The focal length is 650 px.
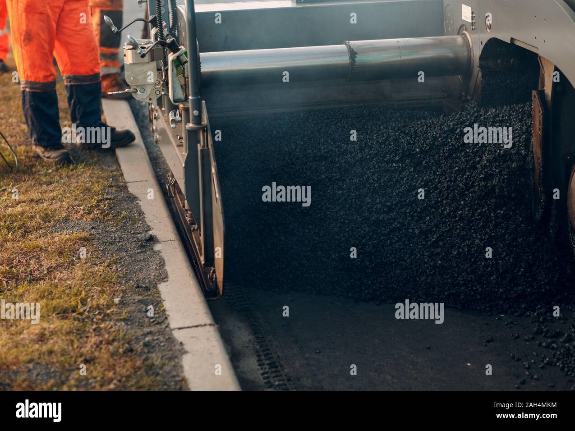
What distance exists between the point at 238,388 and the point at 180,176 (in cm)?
134

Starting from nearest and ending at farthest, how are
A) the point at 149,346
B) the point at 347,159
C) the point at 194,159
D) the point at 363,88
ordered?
the point at 149,346 → the point at 194,159 → the point at 347,159 → the point at 363,88

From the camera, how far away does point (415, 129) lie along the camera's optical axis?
12.4 ft

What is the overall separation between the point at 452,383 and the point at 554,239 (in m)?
1.13

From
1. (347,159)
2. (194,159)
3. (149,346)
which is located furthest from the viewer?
(347,159)

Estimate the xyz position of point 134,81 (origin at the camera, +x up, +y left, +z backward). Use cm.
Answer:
(74, 84, -355)

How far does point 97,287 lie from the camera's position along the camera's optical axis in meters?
3.13

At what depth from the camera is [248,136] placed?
4.09 meters

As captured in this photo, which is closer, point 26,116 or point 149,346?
point 149,346

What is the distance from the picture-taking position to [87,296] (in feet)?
10.0

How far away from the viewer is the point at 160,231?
3.68 metres

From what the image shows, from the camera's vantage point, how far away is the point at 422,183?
3.56 meters

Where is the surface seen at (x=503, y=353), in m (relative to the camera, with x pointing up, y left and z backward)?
(-0.63, -0.98, -2.94)

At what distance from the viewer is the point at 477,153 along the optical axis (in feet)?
11.7

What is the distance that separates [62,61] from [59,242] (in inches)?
71.0

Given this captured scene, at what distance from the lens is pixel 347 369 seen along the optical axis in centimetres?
283

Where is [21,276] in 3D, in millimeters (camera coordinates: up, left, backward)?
(-308, 1349, -3279)

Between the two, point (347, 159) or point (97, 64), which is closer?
point (347, 159)

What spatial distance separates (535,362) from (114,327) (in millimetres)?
1861

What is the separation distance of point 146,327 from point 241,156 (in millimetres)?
1449

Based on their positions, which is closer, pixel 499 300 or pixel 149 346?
pixel 149 346

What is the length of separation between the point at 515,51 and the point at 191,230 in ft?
7.05

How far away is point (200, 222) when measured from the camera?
3.24 m
